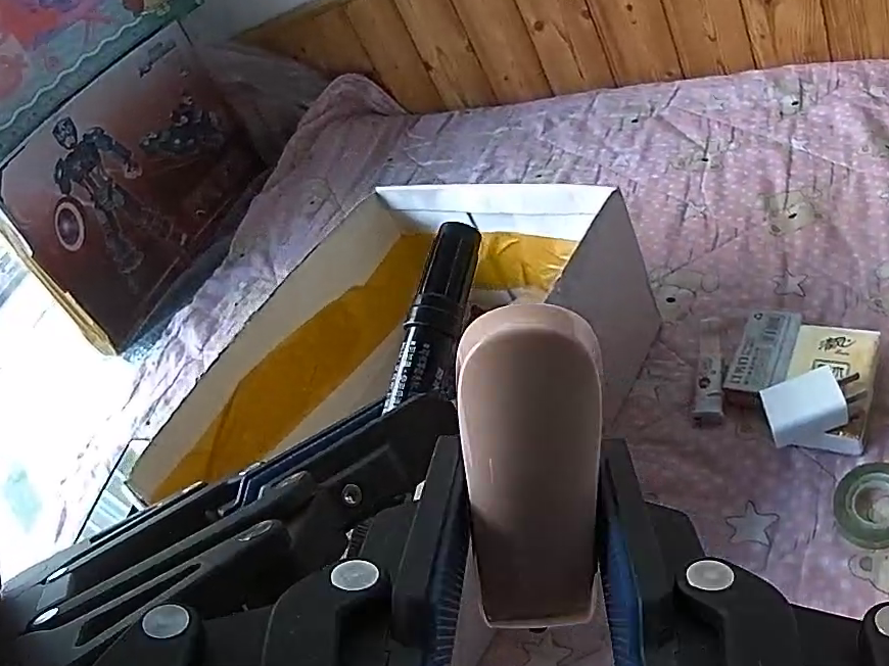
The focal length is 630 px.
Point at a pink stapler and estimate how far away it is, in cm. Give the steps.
Position in the image: (525, 449)
Edges: (465, 469), (600, 464)
Apparent size = sqrt((600 - 465)^2 + (469 - 464)^2) = 135 px
Physical size ≈ 2.2 cm
Depth = focal length * physical size / apparent size = 630 * 2.2 / 135 = 10.3 cm
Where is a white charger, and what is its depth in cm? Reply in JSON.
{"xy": [806, 409], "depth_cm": 30.1}
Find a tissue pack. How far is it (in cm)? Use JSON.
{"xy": [832, 363], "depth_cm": 33.3}
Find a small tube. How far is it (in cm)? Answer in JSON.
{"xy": [709, 383], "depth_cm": 38.0}
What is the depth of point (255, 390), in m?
0.422
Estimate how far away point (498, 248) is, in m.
0.469
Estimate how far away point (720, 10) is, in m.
0.633
